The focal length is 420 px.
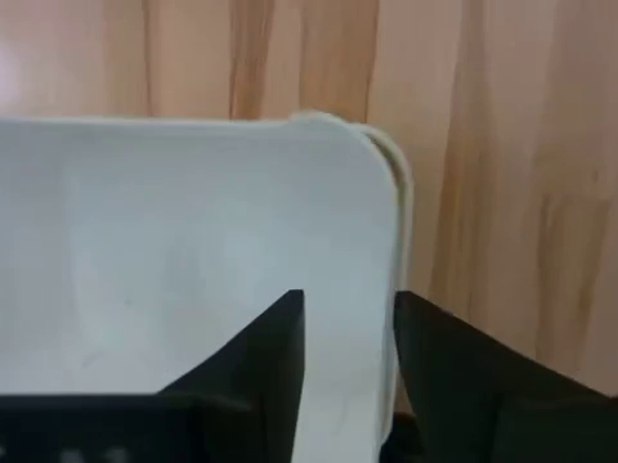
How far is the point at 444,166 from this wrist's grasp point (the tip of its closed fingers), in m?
0.172

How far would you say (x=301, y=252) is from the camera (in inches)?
10.76

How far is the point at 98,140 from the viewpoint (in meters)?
0.292

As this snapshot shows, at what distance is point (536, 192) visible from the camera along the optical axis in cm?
24.7

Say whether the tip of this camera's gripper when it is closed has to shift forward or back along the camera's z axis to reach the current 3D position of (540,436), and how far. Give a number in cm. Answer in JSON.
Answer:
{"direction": "back", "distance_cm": 6.1}

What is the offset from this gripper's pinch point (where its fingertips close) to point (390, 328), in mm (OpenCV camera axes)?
(43, 45, 167)

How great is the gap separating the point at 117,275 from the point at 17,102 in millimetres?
146

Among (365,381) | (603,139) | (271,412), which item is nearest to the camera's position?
(271,412)

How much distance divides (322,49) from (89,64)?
0.534ft

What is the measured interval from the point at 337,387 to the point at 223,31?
24.7 centimetres

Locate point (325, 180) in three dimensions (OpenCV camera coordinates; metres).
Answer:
(0.010, -0.032, 0.261)

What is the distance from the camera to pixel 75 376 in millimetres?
334

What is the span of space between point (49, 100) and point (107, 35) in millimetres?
67

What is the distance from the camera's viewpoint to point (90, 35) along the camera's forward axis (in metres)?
0.282

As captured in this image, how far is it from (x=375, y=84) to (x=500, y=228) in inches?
4.60

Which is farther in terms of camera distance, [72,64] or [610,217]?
[72,64]

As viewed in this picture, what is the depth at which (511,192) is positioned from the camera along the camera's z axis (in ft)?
0.818

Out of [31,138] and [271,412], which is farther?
[31,138]

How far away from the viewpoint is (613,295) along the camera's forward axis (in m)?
0.251

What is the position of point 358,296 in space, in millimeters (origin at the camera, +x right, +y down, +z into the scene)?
(33, 43, 273)

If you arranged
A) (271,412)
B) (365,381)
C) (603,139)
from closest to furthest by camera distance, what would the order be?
(271,412)
(603,139)
(365,381)

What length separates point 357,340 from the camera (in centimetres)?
27.9

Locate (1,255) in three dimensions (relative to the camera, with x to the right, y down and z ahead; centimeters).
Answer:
(-24.5, 1.9, 33.2)

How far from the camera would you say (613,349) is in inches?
10.16

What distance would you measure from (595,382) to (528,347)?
48mm

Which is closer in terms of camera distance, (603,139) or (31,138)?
(603,139)

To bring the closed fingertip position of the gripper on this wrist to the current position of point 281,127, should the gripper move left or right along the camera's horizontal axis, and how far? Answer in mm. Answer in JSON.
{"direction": "left", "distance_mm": 28}
